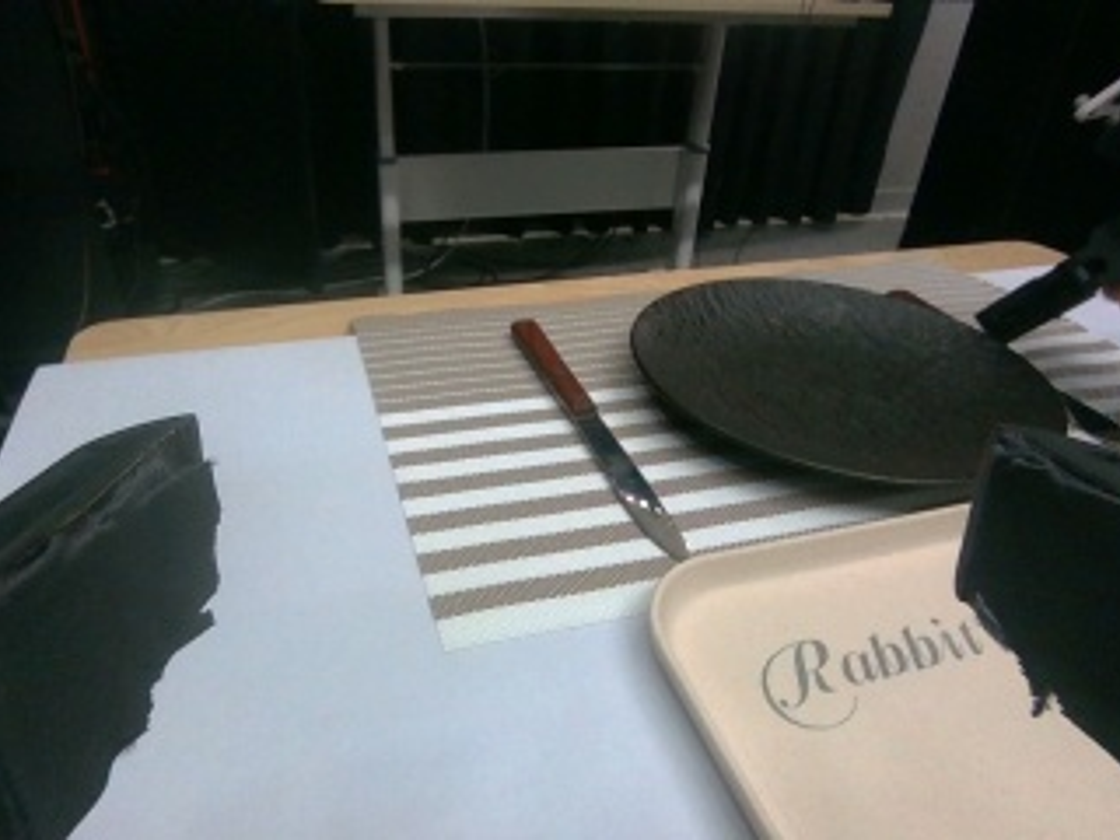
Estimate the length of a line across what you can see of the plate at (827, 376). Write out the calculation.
Real size ~ 20.3 cm
Opposite edges: (631, 333), (1062, 429)
Apparent size = sqrt((1062 - 631)**2 + (429 - 333)**2) = 442 px
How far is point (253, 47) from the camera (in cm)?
149.0
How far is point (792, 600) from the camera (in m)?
0.272
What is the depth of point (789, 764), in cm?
21.8
